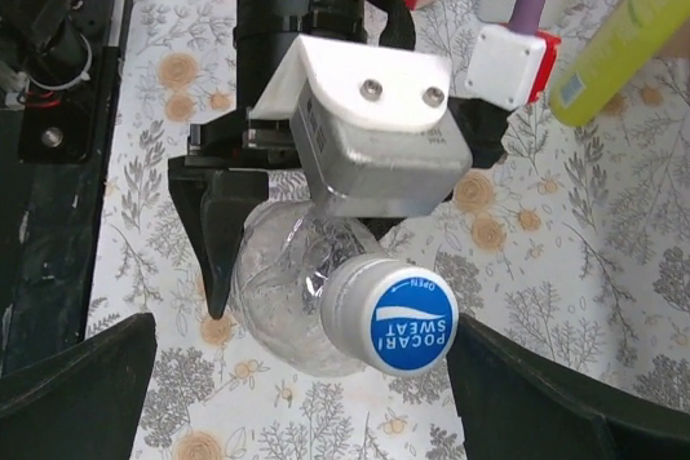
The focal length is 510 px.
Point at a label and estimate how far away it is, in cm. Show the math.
Location: (412, 319)
Endpoints: (401, 368), (424, 278)
Size in pixels = √((424 - 401)² + (368 - 278)²) = 93 px
Actual size ≈ 2.4 cm
Depth = focal length × actual size / size in pixels = 510 × 2.4 / 93 = 13.2 cm
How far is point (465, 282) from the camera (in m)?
0.436
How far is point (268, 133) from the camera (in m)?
0.180
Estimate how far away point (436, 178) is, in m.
0.139
